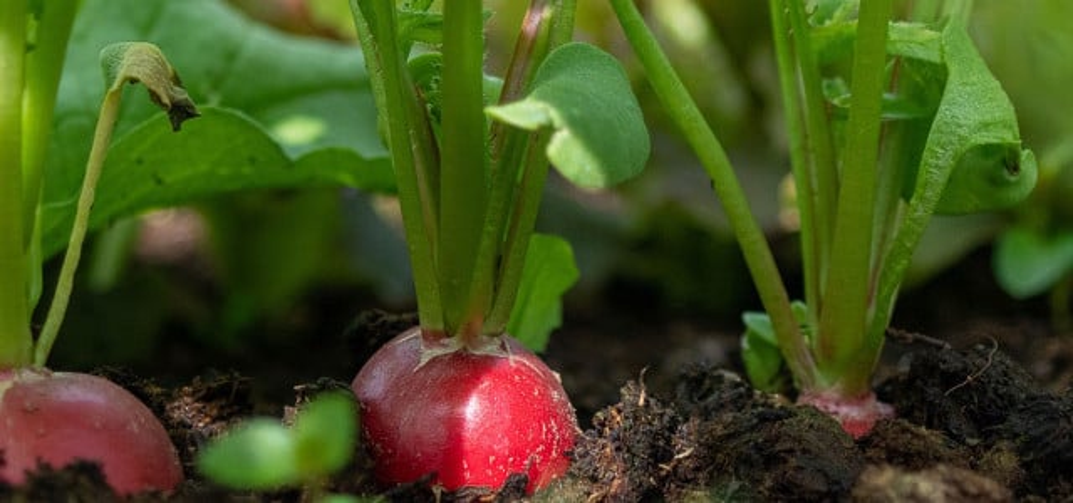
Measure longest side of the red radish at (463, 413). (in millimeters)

30 mm or so.

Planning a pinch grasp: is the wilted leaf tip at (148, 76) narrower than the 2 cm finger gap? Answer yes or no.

Yes.

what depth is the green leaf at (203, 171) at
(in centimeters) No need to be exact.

That's 36 cm.

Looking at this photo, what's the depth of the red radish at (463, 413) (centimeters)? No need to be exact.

The red radish at (463, 413) sits about 27 cm away.

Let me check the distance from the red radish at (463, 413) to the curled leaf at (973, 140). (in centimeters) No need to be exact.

It comes to 8 cm.

